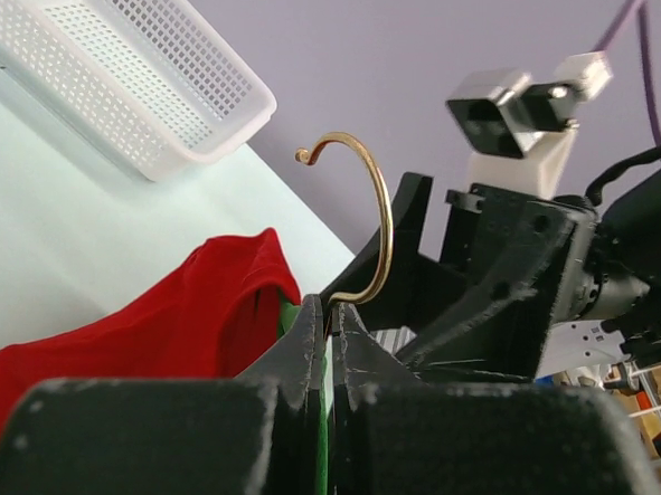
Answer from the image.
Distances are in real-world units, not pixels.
point <171, 82> / point <126, 231> distance ... 307mm
camera range to point <1, 342> ... 363mm
more distant: point <171, 82> or point <120, 107> ... point <171, 82>
depth at point <3, 222> ... 413mm
straight-line distance point <84, 86> to point <3, 222> ... 175mm
distance from point <120, 107> to point <54, 183> ... 108mm
camera range to point <54, 183> ... 468mm
estimated depth of point <84, 86> ... 484mm
